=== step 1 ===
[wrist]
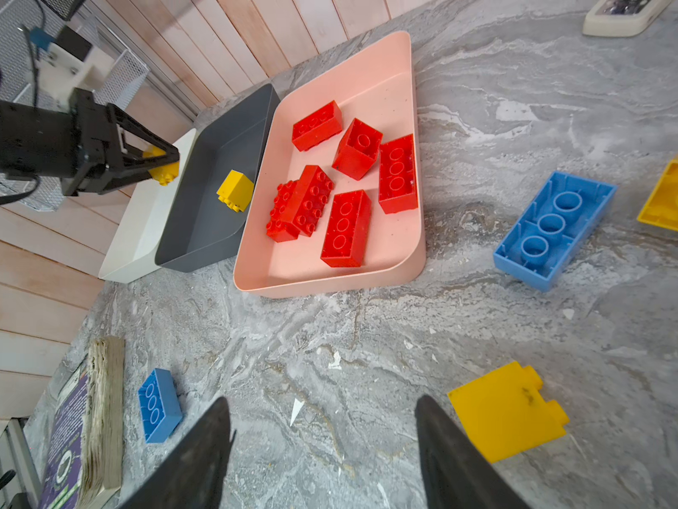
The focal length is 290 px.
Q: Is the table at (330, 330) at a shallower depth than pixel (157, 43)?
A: Yes.
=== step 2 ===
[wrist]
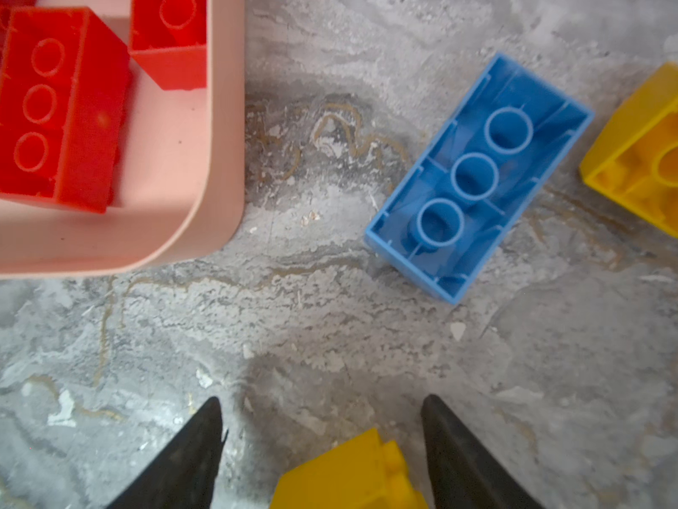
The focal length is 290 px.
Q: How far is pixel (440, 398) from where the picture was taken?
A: Depth: 0.093 meters.
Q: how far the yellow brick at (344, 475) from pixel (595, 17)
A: Around 0.172 meters, point to point.
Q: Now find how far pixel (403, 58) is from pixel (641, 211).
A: roughly 0.092 meters
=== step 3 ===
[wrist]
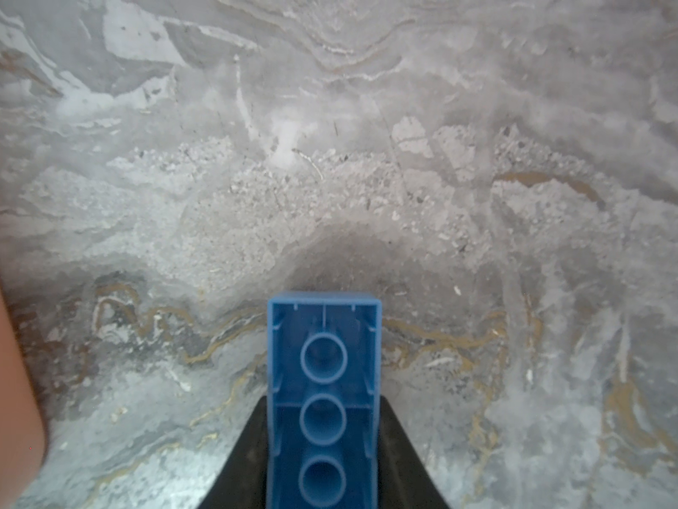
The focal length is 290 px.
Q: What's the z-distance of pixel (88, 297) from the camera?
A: Somewhere near 0.100 meters.
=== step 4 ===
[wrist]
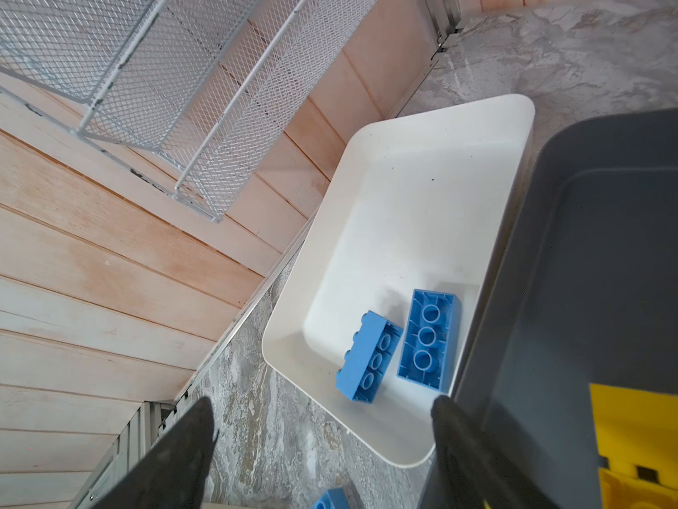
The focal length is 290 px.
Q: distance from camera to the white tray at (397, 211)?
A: About 0.305 meters.
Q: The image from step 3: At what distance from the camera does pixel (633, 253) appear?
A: The camera is 0.107 meters from pixel (633, 253).
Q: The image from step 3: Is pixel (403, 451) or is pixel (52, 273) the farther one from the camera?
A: The farther one is pixel (52, 273).
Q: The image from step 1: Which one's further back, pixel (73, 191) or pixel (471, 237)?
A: I think pixel (73, 191).
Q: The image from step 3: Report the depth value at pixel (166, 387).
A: I'd estimate 0.101 meters.
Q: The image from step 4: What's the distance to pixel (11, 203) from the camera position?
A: Depth: 0.270 meters.
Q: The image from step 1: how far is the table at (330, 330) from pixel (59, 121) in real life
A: About 0.300 meters, straight-line.
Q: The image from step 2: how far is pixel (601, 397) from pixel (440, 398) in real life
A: Somewhere around 0.054 meters.
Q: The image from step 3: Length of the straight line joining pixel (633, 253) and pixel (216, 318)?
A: Roughly 0.151 meters.
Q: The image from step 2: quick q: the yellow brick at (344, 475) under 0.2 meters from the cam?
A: Yes.
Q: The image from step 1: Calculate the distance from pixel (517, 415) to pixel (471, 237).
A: Best guess: 0.115 meters.
